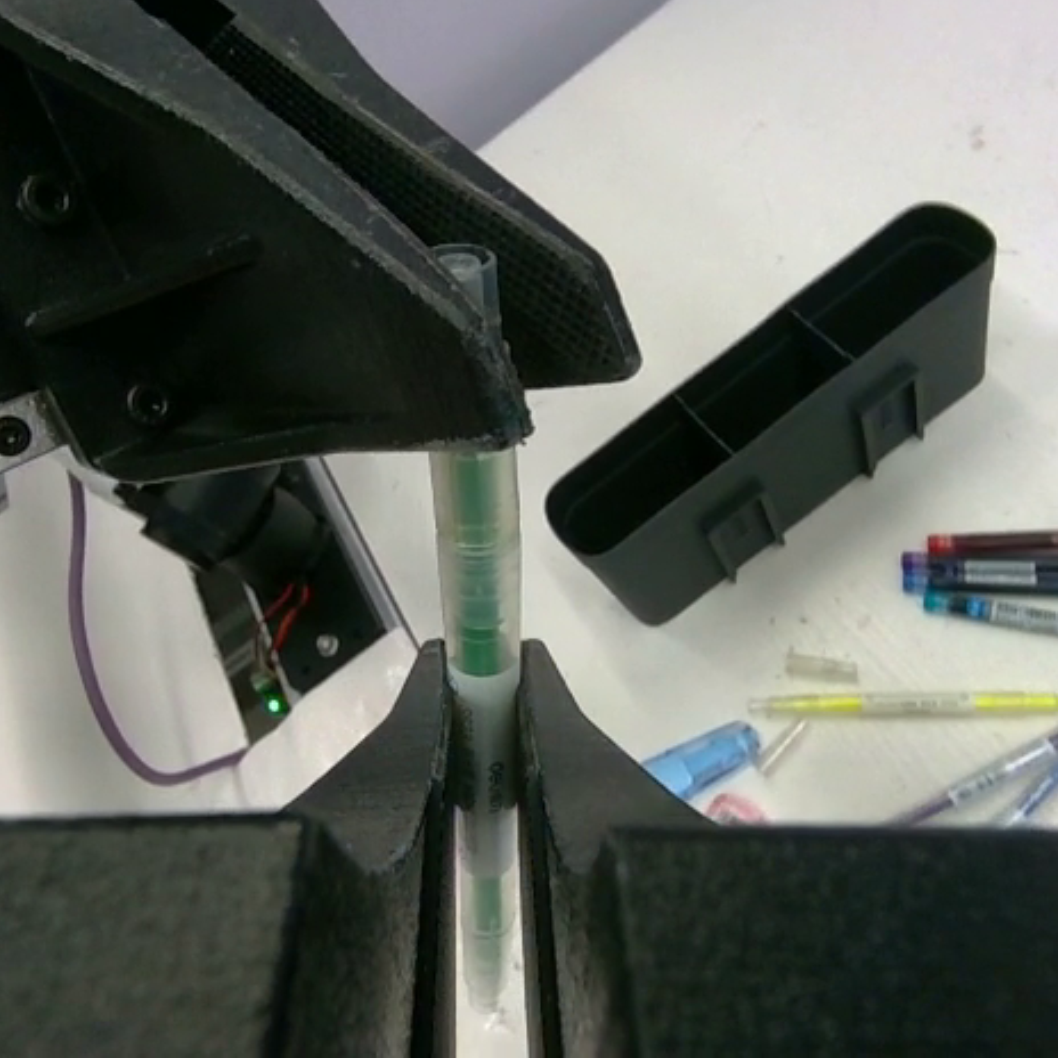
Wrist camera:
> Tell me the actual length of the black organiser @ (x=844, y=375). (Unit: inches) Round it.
9 in
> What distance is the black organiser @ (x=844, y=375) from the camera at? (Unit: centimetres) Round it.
40 cm
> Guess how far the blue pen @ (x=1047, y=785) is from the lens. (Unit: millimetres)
378 mm
